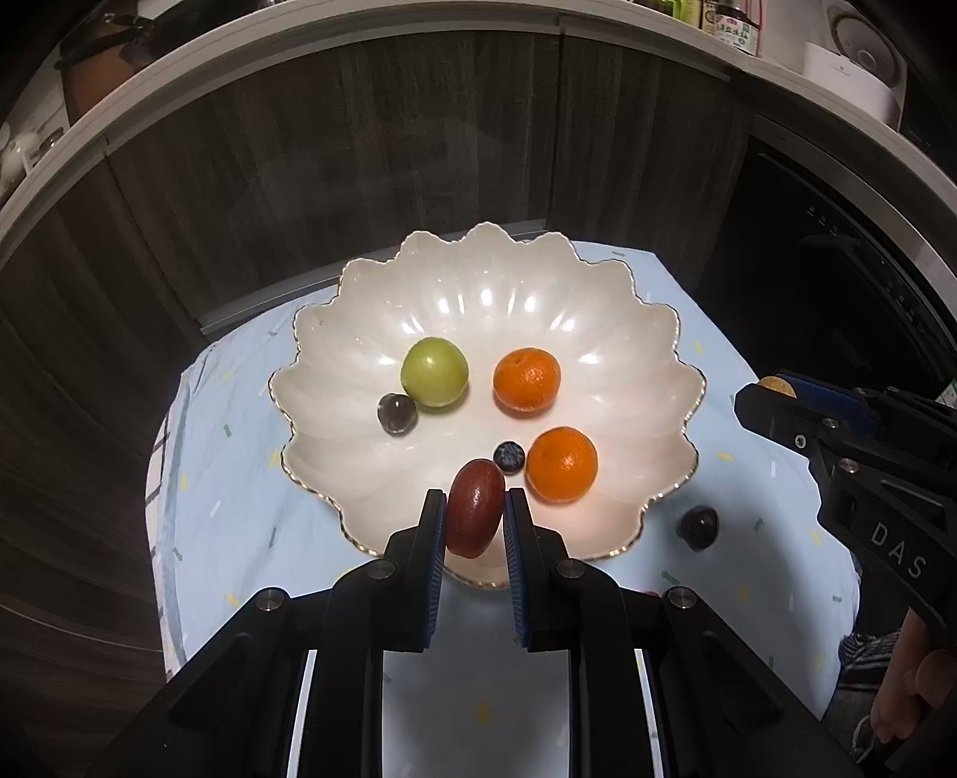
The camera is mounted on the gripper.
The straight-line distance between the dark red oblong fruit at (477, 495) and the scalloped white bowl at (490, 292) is 24.0 cm.
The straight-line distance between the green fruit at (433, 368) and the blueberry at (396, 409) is 3.7 cm.
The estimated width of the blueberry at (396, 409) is 2.8 cm.
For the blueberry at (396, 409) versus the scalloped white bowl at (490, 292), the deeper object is the scalloped white bowl.
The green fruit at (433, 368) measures 4.6 cm across.
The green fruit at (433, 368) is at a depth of 24.3 cm.
